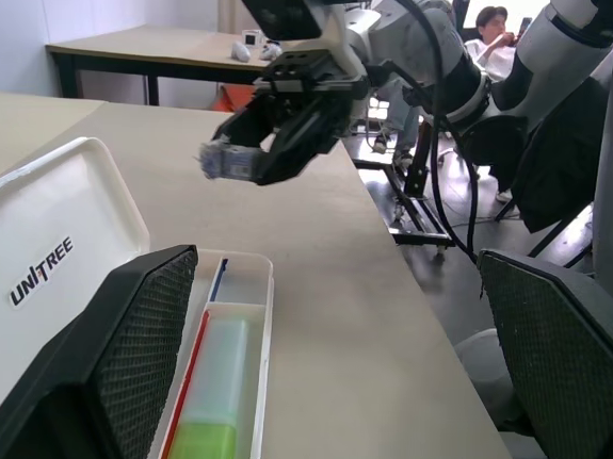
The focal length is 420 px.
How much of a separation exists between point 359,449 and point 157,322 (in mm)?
155

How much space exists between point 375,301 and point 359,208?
0.170 meters

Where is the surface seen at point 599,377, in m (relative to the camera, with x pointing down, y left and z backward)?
(0.022, -0.044, -0.061)

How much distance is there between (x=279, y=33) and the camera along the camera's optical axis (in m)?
0.264

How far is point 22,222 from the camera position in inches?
6.84

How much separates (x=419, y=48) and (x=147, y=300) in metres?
0.307

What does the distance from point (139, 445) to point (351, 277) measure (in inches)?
10.71

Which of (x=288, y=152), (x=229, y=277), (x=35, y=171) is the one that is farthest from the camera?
(x=229, y=277)

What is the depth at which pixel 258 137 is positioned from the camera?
0.919 feet

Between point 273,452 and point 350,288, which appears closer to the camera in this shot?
point 273,452

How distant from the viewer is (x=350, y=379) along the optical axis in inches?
9.22

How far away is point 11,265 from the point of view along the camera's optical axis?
16.3 cm

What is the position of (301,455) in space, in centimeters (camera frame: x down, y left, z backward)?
(10.4, 0.2, -18.9)

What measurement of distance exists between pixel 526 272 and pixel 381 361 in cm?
18.2

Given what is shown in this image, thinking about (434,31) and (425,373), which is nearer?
(425,373)

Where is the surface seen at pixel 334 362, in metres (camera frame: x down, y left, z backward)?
(0.079, -0.016, -0.245)

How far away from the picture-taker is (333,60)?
0.275 m

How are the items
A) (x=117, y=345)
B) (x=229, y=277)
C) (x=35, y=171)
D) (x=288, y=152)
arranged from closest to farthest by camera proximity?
(x=117, y=345), (x=35, y=171), (x=288, y=152), (x=229, y=277)

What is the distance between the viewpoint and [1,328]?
150mm

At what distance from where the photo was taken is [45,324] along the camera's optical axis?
17.3 cm

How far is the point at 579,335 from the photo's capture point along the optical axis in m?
0.066

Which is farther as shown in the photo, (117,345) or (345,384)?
(345,384)

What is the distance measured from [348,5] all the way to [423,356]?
230mm
